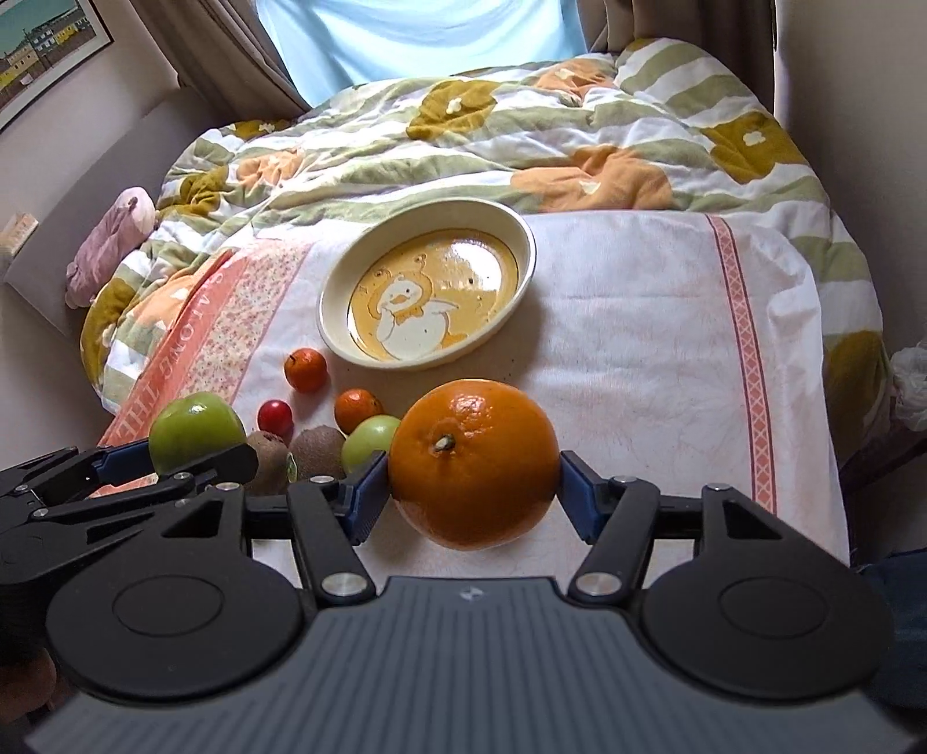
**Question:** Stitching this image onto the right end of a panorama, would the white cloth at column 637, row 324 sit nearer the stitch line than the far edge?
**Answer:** No.

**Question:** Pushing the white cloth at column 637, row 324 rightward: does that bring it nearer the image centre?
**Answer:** No.

